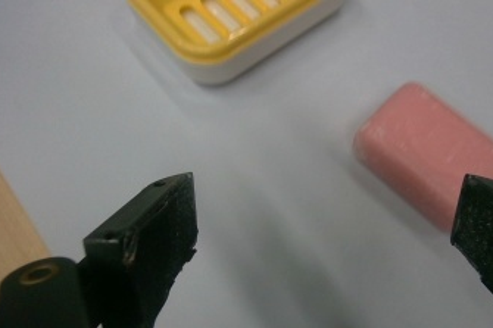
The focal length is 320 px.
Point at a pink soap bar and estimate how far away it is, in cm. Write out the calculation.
Position in the image: (420, 144)
Endpoints: (400, 193), (464, 118)
Span in the image = √((464 − 400)² + (193 − 118)²) = 99 px
Real span ≈ 5.4 cm
Distance from the camera = focal length × real span ÷ span in the image = 320 × 5.4 ÷ 99 = 17.5 cm
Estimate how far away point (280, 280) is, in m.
0.171
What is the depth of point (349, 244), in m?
0.180
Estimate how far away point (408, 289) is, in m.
0.173
